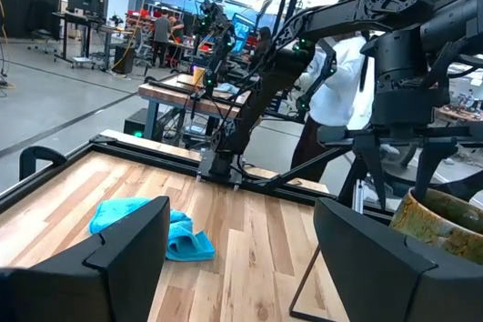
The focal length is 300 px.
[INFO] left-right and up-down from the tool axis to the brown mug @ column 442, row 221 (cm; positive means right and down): [20.5, 9.7]
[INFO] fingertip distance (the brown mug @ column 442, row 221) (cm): 27.3
